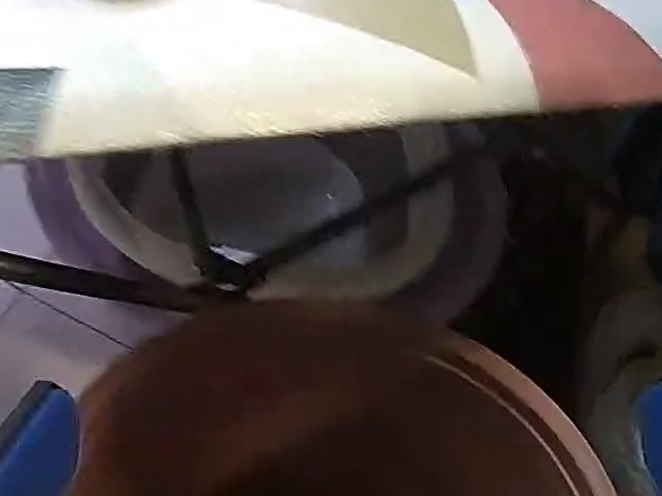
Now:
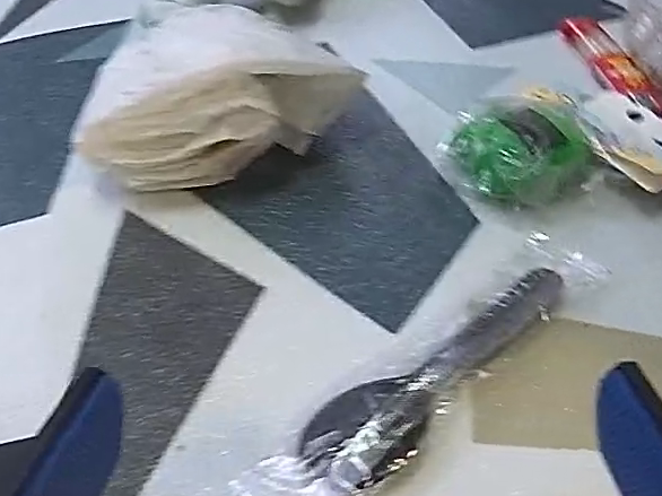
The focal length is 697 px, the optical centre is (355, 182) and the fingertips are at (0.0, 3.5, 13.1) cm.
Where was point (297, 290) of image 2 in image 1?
out of view
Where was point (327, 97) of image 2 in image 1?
out of view
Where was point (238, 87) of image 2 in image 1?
out of view
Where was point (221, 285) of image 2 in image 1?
out of view
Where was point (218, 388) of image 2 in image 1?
out of view
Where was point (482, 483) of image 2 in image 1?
[214, 12]
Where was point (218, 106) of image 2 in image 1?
out of view
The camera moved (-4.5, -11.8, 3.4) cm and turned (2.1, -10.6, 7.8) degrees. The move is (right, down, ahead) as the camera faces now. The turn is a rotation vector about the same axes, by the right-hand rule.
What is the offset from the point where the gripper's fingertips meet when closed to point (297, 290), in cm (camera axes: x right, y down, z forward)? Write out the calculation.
In image 1: out of view, so can't triangulate
Depth by eye ≈ 21.8 cm
Right of the camera = (x − centre x) × depth ÷ focal length = (297 − 355) × 21.8 ÷ 697 = -1.8 cm
Down from the camera = (y − centre y) × depth ÷ focal length = (290 − 182) × 21.8 ÷ 697 = 3.4 cm
From the fingertips = (right, down, depth) − fingertips = (-1.8, 3.4, 21.8) − (0.0, 3.5, 13.1) = (-1.8, -0.1, 8.7) cm
Is that point where the fingertips would close? no
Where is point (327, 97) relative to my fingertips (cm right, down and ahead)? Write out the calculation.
In image 1: out of view, so can't triangulate
Depth by eye ≈ 25.7 cm
Right of the camera = (x − centre x) × depth ÷ focal length = (327 − 355) × 25.7 ÷ 697 = -1.0 cm
Down from the camera = (y − centre y) × depth ÷ focal length = (97 − 182) × 25.7 ÷ 697 = -3.1 cm
From the fingertips = (right, down, depth) − fingertips = (-1.0, -3.1, 25.7) − (0.0, 3.5, 13.1) = (-1.0, -6.6, 12.6) cm
Is that point where the fingertips would close? no
